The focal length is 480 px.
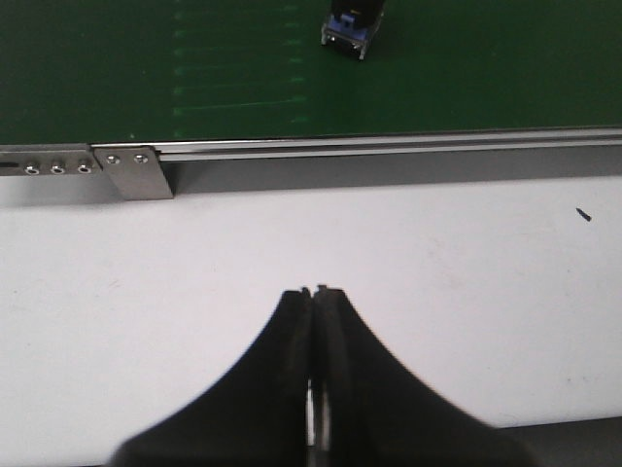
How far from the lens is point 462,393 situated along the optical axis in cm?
30.4

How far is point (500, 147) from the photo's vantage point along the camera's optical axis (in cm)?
31.2

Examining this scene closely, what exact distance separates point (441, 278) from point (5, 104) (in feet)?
0.969

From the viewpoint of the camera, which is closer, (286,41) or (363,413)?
(363,413)

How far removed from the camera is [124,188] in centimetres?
31.9

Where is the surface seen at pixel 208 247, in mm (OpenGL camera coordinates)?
(-71, -25, -329)

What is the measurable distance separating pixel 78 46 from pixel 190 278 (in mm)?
163

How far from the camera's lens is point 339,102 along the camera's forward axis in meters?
0.298

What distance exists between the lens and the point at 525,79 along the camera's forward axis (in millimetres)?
316

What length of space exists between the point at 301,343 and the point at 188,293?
0.237 meters

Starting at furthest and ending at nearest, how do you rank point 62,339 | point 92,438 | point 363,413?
point 62,339 > point 92,438 > point 363,413

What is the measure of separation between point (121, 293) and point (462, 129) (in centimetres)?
24.1

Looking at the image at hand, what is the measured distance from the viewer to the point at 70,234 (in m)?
0.325

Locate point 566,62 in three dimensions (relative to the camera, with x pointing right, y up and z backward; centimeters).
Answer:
(17.1, 10.0, -32.3)

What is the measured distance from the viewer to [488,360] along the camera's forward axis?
313mm

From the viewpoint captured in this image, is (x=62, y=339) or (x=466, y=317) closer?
(x=62, y=339)

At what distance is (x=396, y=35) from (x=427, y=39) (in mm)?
21

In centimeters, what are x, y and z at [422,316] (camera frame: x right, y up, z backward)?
(7.4, -7.0, -32.1)

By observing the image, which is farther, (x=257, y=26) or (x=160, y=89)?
(x=257, y=26)

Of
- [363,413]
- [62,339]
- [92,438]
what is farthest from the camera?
[62,339]

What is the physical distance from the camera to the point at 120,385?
291 millimetres

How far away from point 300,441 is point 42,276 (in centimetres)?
29.2

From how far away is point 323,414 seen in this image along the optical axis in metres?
0.089
